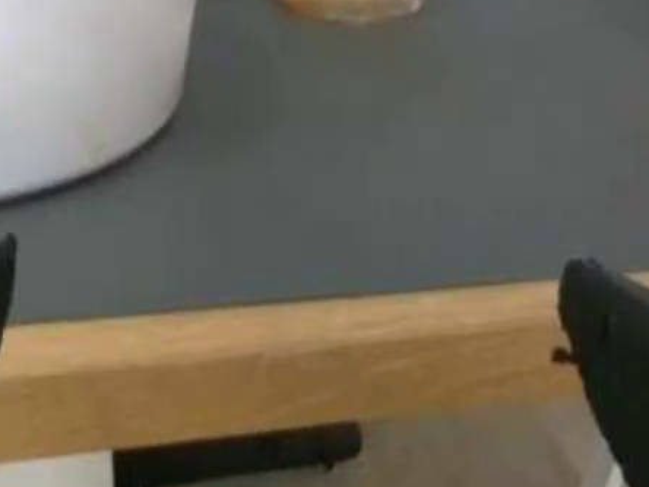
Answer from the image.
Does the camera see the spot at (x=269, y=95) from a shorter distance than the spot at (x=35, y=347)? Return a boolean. false
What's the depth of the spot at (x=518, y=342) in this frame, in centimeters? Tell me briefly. Roughly 23.9 cm from the viewpoint.
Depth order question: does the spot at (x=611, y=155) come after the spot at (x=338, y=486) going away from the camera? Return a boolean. false
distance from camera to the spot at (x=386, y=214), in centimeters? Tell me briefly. Depth: 26.5 cm.
